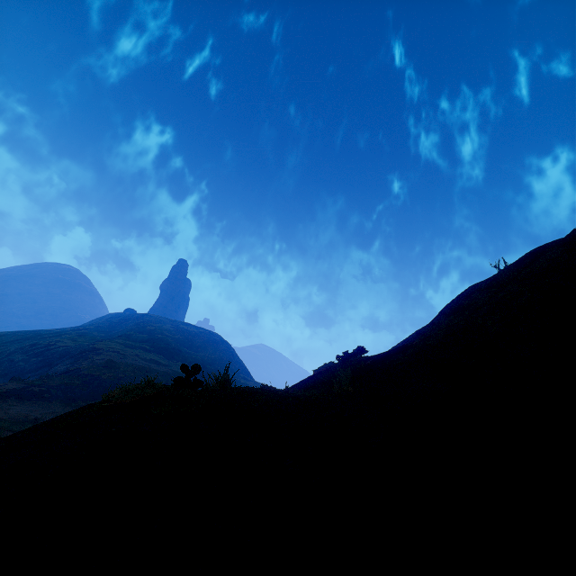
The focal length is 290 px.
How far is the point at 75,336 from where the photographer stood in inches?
2340

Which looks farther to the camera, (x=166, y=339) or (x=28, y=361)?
(x=166, y=339)

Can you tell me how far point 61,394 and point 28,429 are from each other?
29.5 m

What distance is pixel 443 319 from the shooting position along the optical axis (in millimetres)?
8578

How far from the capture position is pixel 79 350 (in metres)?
42.3

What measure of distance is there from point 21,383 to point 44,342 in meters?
32.4

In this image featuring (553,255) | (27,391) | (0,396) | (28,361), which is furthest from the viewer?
(28,361)

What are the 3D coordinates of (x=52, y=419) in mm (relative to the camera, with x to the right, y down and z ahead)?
(-2785, 1560, 3408)

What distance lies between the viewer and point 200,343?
71812mm

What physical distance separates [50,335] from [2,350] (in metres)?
10.0

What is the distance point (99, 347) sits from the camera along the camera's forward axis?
144ft

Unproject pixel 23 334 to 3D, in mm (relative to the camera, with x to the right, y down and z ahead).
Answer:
(-56006, 9827, 61062)

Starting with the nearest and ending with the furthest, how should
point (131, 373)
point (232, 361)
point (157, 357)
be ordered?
point (131, 373) < point (157, 357) < point (232, 361)

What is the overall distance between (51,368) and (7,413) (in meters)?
21.9

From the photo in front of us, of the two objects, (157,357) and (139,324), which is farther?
(139,324)

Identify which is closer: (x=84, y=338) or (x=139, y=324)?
(x=84, y=338)

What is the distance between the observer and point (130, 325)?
7094cm

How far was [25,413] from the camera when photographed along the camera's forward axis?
19969mm

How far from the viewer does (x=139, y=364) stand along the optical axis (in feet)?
138

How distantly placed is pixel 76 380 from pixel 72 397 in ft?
10.1

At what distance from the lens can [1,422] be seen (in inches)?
621

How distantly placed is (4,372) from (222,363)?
123 ft

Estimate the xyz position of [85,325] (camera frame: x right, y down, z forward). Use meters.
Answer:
(-54.17, 9.97, 76.88)
